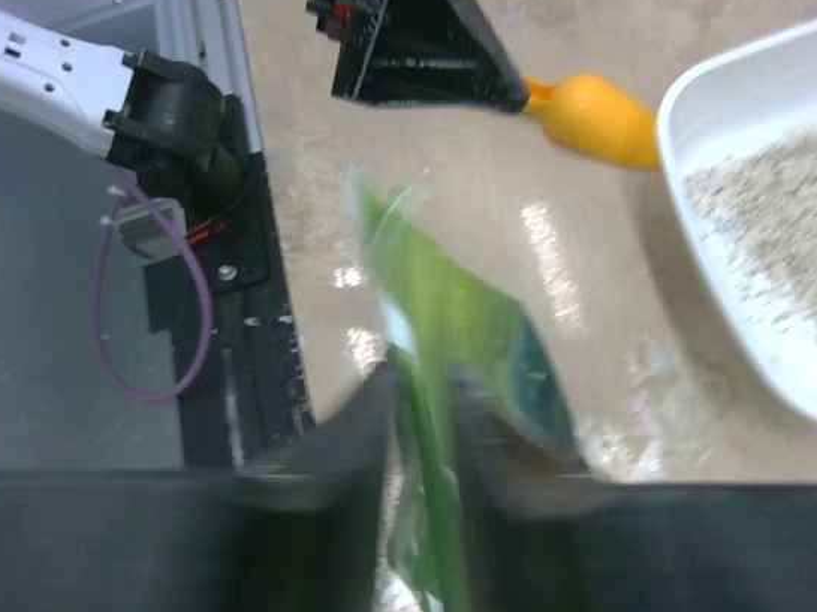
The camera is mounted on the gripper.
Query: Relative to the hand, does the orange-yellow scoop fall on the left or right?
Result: Right
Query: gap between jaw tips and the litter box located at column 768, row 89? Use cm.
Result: About 44.5 centimeters
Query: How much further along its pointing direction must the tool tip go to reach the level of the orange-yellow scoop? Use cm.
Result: About 33.4 centimeters
